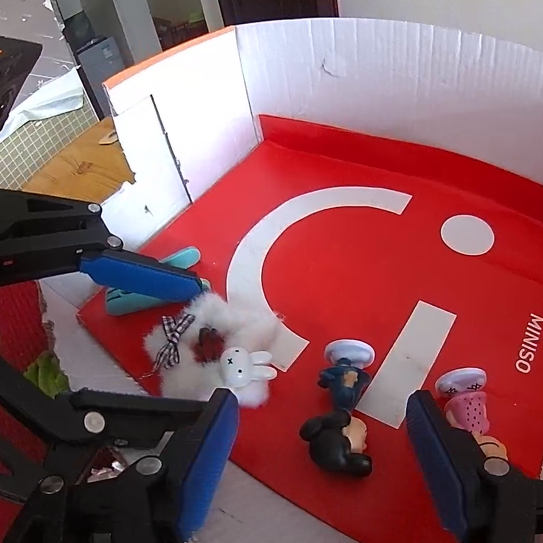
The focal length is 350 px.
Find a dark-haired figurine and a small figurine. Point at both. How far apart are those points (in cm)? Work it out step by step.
Dark-haired figurine: at (337, 435), depth ≈ 11.5 cm
Small figurine: at (346, 381), depth ≈ 13.0 cm
Difference in the image plane ≈ 1.6 cm
Depth difference = 13.0 − 11.5 = 1.5 cm
Straight-line distance = √(difference in the image plane² + depth difference²) = √(1.6² + 1.5²) = 2.2 cm
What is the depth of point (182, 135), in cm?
20.4
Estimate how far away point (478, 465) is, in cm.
7.4
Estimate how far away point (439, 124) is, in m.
0.182
